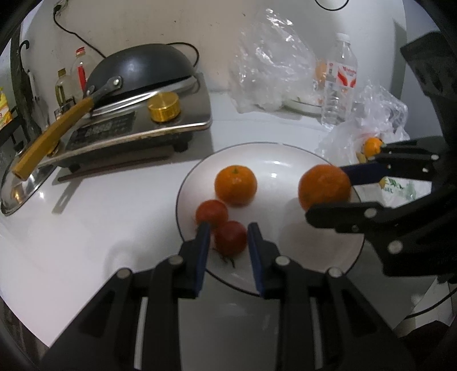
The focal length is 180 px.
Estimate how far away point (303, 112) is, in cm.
38.7
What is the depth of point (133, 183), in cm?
21.0
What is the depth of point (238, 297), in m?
0.112
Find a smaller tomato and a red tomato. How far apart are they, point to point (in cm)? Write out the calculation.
Smaller tomato: at (230, 236), depth ~ 12.1 cm
Red tomato: at (213, 211), depth ~ 13.8 cm
Difference in the image plane ~ 2.0 cm
Depth difference = 13.8 - 12.1 = 1.7 cm
Distance = sqrt(difference in the image plane**2 + depth difference**2) = sqrt(2.0**2 + 1.7**2) = 2.6 cm
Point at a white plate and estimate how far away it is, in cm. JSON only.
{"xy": [278, 166], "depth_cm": 20.4}
